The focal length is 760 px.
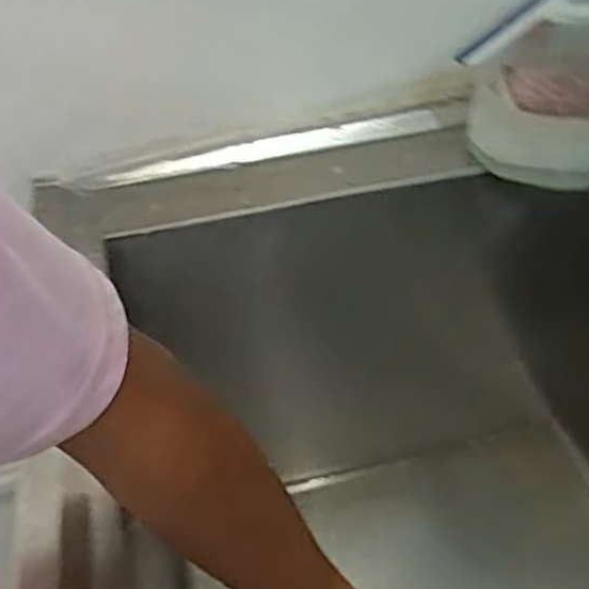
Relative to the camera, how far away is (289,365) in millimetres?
1065

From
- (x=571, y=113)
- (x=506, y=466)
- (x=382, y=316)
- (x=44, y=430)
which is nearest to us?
(x=44, y=430)

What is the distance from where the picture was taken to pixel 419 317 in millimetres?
943

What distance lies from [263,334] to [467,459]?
1.048ft

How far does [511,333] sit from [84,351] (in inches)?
27.66

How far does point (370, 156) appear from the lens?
2.242ft

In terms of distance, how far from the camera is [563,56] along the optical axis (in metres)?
0.66

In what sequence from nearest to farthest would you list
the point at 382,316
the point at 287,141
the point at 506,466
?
the point at 287,141 → the point at 506,466 → the point at 382,316

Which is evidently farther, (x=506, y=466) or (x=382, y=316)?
(x=382, y=316)

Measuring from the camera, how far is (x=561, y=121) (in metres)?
0.62

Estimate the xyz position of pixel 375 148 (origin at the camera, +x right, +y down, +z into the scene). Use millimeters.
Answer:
(73, -133, 690)

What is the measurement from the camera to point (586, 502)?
0.83 m

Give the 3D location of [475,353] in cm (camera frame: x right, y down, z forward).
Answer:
(22.4, 7.2, 96.6)

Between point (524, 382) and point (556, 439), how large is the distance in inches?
4.23

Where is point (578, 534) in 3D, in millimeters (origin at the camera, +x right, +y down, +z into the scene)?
(287, 240, 807)

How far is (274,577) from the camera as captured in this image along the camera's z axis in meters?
0.42

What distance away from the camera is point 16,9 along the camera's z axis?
717mm

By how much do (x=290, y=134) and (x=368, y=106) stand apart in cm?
7.6

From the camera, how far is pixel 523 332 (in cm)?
91.1

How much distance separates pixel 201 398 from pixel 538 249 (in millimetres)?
516

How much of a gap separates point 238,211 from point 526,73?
288 millimetres

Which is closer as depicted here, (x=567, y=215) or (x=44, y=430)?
(x=44, y=430)

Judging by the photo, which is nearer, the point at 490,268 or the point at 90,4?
the point at 90,4
